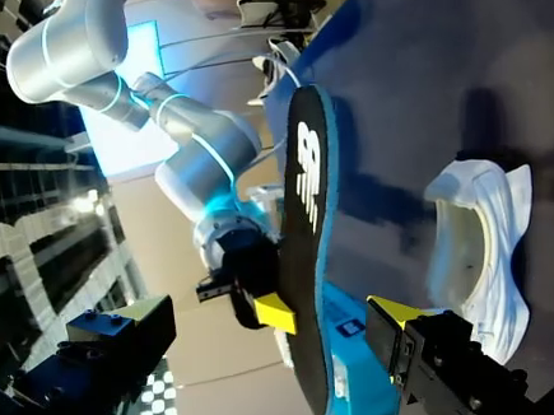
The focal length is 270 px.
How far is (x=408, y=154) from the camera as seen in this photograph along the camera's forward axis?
368 millimetres

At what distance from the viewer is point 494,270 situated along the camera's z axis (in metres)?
0.17

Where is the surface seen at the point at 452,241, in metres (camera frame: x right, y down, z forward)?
(0.184, 0.037, 0.238)

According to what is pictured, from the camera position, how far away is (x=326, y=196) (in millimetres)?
127

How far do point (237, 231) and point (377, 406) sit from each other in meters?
0.52

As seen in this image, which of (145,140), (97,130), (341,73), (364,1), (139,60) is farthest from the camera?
(145,140)

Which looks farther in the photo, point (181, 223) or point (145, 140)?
point (181, 223)

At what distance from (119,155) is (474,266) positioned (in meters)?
2.05

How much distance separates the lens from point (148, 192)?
2.15 metres

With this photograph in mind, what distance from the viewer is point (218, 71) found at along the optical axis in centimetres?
195.8

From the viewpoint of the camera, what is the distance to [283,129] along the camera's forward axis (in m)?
0.88

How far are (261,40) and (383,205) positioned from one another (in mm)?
1991

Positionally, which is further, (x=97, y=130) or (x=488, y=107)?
(x=97, y=130)

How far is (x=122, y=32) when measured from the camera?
0.874 feet

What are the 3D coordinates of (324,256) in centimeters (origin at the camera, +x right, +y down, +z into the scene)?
(2.5, 2.6, 13.8)

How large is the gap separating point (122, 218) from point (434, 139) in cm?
241.8

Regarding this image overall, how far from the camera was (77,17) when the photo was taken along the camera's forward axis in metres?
0.20

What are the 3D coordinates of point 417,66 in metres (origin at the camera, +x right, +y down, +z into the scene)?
(0.190, -0.187, 0.292)

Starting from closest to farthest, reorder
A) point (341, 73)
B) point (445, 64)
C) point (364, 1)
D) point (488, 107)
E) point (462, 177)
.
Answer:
point (462, 177), point (488, 107), point (445, 64), point (364, 1), point (341, 73)

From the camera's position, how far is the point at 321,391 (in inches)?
6.11

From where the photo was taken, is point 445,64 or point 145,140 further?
point 145,140

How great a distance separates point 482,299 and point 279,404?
2367mm

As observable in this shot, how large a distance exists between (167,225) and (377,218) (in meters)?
2.15
